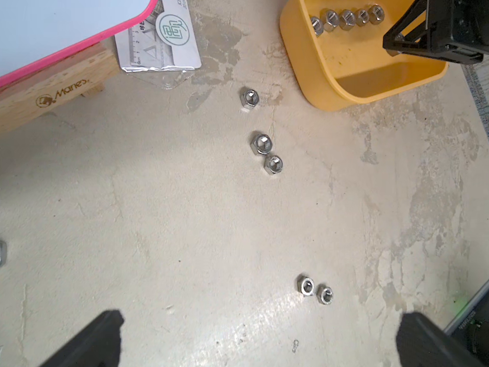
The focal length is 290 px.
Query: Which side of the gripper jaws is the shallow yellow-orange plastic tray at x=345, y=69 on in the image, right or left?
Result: right
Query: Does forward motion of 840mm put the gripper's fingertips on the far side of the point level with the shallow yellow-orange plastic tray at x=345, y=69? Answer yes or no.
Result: yes
